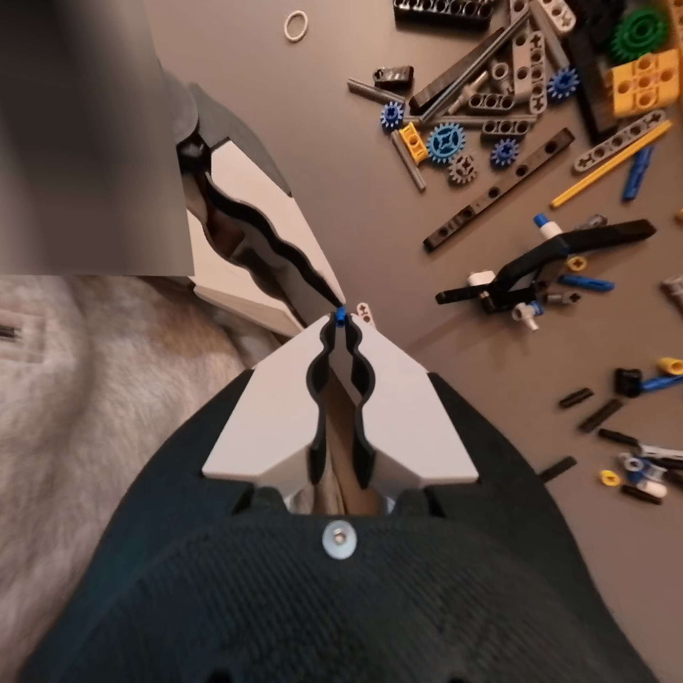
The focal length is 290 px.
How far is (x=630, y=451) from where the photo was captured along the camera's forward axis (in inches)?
6.37

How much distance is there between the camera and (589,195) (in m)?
0.154

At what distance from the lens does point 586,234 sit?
138 mm

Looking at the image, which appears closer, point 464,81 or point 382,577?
point 382,577

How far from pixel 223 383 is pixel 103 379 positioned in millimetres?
61

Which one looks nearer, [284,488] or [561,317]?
[284,488]

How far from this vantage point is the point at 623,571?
0.556 ft

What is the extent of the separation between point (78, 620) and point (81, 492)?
0.103 meters

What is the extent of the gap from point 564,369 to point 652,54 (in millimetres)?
155

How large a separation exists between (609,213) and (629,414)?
110 mm

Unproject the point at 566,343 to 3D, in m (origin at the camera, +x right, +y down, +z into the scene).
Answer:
(0.130, 0.001, 0.165)

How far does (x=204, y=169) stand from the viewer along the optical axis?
15.2cm

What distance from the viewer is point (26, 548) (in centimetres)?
9.7

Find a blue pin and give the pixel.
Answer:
(340, 318)

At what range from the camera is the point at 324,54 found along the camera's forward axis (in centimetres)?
18.5

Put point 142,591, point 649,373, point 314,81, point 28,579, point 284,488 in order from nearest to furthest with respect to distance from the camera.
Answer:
point 142,591 < point 284,488 < point 28,579 < point 649,373 < point 314,81

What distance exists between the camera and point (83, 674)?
0.037 metres

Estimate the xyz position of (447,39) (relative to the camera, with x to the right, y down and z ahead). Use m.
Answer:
(0.061, -0.173, 0.164)
